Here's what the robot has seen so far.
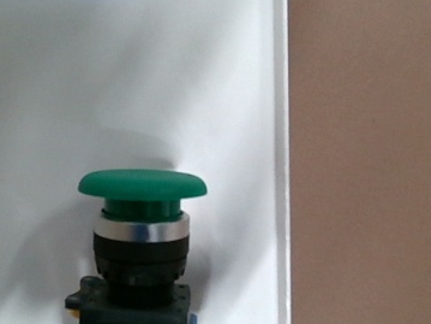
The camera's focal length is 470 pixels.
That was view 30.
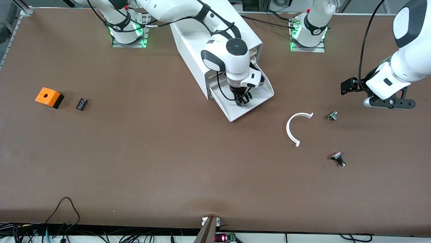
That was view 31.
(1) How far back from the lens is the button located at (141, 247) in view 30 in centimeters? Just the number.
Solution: 12.7
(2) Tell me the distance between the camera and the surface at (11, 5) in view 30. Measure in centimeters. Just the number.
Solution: 16.1
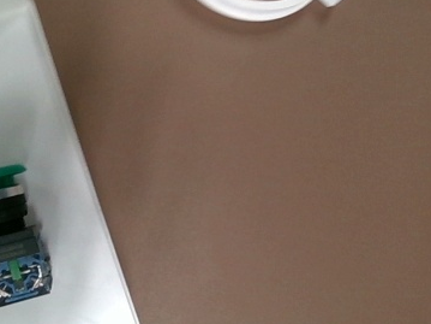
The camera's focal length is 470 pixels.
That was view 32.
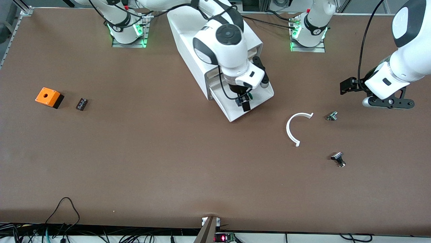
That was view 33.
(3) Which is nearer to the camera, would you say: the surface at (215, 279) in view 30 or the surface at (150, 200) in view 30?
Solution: surface at (150, 200) in view 30
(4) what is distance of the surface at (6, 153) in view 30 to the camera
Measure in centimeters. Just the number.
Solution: 16.2
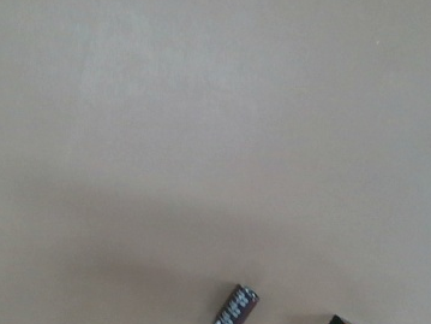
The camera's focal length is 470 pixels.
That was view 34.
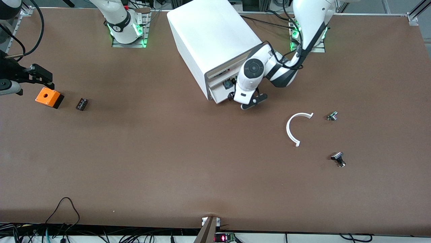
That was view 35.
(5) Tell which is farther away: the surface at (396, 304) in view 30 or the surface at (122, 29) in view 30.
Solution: surface at (396, 304) in view 30
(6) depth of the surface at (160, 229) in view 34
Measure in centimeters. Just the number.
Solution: 56.9
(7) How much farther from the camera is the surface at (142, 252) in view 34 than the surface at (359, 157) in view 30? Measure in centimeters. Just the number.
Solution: 29.5
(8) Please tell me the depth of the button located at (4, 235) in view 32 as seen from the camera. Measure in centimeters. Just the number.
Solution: 26.3
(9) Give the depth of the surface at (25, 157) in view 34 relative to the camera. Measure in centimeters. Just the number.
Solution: 54.0
